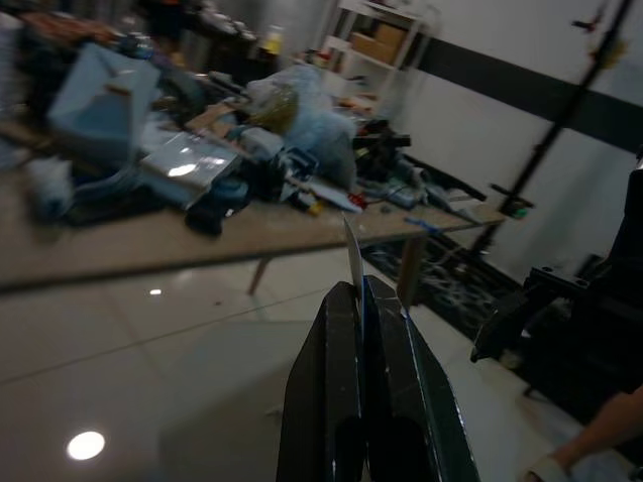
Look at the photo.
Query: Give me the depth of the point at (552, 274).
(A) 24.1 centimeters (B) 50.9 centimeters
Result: (A) 24.1 centimeters
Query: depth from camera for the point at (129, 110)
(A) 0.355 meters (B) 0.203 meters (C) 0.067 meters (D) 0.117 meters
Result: (A) 0.355 meters
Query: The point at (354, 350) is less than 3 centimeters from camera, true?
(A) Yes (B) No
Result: (B) No
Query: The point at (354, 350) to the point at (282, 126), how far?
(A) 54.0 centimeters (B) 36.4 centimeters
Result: (A) 54.0 centimeters
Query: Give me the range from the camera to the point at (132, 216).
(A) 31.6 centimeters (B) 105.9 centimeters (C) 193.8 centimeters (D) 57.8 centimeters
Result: (A) 31.6 centimeters
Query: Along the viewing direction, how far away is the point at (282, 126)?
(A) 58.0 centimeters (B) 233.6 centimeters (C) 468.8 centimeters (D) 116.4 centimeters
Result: (A) 58.0 centimeters
